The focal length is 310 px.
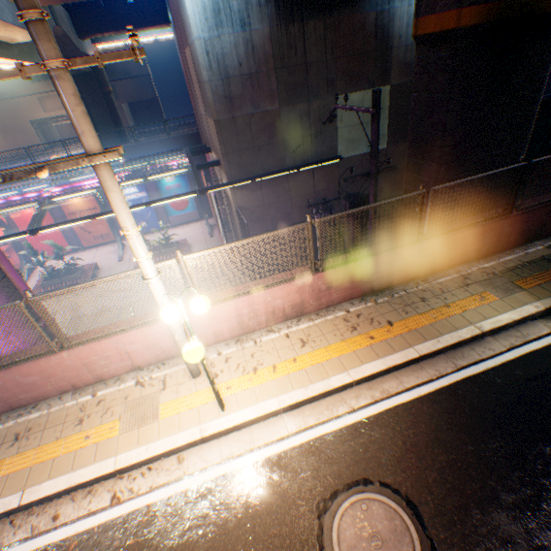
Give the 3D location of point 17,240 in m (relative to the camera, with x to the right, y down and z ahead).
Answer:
(-19.98, -2.69, 24.33)

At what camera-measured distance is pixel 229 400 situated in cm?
551

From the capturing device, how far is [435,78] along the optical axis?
744 centimetres

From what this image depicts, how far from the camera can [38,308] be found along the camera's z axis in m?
5.13

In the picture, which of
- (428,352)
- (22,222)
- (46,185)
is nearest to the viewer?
(428,352)

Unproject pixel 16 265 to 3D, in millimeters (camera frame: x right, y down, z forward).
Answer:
(-20904, -764, 25192)

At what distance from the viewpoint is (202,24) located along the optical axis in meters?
12.8

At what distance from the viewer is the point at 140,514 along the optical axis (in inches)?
172

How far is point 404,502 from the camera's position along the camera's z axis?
159 inches

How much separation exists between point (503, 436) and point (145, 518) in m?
5.37

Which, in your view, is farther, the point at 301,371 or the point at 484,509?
the point at 301,371

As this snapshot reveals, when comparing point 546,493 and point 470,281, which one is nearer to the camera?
point 546,493

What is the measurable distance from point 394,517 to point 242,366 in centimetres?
339

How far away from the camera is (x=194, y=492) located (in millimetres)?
4516

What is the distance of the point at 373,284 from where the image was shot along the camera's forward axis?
23.6 feet

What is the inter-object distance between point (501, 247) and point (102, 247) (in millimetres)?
28386

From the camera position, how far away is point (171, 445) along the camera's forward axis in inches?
195

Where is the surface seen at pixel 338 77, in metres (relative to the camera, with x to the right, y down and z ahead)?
(3.02, -9.52, 15.26)

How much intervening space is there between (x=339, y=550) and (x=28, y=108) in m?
50.6

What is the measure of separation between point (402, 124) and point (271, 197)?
830 centimetres

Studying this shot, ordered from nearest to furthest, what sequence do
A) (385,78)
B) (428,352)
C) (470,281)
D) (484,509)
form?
(484,509) → (428,352) → (470,281) → (385,78)

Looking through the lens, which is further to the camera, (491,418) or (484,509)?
(491,418)

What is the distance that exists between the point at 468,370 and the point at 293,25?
49.7 feet
